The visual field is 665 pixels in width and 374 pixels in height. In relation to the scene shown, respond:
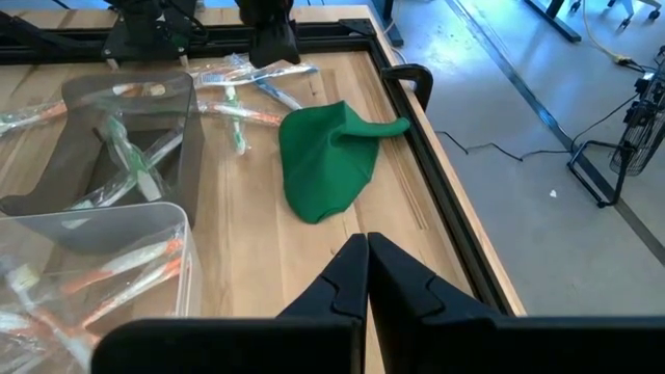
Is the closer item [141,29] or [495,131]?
[141,29]

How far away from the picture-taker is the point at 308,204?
1.228 ft

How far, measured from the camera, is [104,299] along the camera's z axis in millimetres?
286

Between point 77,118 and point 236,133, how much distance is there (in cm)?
17.6

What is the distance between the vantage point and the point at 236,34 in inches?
23.59

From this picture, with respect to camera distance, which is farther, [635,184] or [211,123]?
[635,184]

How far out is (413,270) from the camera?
76 millimetres

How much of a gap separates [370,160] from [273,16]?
0.210m

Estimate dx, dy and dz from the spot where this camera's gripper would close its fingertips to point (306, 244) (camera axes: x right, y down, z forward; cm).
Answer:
(-4.6, 4.2, 24.5)

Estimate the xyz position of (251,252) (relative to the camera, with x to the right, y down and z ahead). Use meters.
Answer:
(-0.090, 0.068, 0.344)

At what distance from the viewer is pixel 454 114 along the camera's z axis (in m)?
1.977

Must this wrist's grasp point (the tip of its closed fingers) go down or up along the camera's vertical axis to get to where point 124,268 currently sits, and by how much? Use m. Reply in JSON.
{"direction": "down", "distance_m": 0.047}

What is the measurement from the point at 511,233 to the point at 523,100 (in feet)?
3.593

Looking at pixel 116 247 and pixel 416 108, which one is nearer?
pixel 116 247

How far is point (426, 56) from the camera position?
94.63 inches

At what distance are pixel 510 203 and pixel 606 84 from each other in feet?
5.031

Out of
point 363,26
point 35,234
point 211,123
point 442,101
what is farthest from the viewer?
point 442,101

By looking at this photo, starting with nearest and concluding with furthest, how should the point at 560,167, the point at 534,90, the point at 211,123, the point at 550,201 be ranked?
1. the point at 211,123
2. the point at 550,201
3. the point at 560,167
4. the point at 534,90

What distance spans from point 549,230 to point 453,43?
1.691m

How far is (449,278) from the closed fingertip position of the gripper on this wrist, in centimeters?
26.3

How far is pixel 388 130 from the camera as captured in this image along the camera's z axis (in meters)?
0.435

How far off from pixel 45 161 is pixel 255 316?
0.328 metres

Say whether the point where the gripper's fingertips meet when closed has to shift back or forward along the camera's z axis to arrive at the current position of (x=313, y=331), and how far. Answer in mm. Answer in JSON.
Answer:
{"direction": "back", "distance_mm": 75}

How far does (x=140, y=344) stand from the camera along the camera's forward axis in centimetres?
3.4

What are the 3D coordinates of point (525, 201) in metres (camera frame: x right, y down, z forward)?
(0.877, 0.067, 1.582)

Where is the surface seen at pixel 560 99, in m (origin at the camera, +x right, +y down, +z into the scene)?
(1.436, -0.571, 2.169)

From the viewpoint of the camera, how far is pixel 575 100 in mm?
2180
